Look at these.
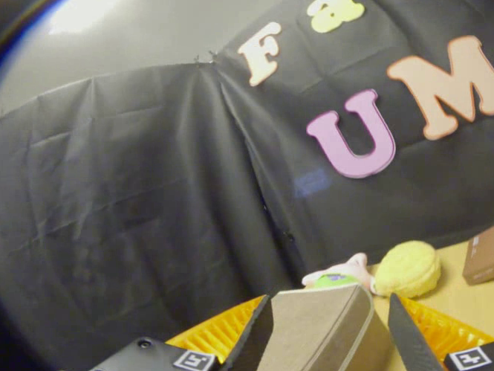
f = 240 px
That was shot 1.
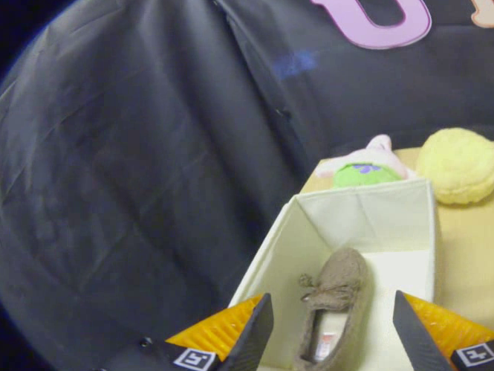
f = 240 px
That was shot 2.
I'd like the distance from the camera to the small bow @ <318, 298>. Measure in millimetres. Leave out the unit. 269
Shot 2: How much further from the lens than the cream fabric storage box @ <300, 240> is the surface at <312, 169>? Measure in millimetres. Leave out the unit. 599
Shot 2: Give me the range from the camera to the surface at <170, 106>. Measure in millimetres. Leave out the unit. 681
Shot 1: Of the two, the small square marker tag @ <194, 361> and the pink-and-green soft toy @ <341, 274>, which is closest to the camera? small square marker tag
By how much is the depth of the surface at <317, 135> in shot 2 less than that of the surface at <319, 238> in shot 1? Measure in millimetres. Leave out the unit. 182
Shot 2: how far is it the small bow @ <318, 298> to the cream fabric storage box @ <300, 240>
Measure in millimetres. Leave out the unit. 95
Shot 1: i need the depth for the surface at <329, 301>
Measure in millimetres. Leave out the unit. 324
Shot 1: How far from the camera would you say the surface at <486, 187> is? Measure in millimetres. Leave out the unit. 468
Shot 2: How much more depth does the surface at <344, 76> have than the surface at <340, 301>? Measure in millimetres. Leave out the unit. 384
